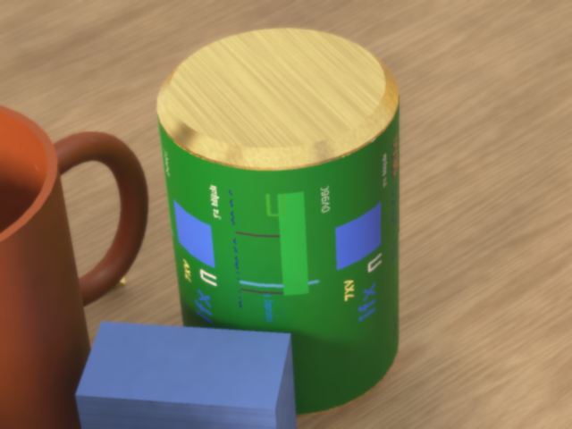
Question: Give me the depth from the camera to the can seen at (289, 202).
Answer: 42.9 centimeters

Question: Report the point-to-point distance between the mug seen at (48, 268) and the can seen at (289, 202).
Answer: 7.5 centimeters

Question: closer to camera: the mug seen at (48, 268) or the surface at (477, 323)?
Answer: the mug seen at (48, 268)

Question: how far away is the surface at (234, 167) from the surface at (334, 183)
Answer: 3.0 centimeters

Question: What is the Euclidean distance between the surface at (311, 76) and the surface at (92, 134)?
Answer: 7.7 centimeters

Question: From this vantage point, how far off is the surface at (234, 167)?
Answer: 42.4 centimeters

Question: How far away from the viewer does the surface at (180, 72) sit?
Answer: 45.6 centimeters

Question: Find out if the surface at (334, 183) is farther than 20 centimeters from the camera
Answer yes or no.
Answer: yes

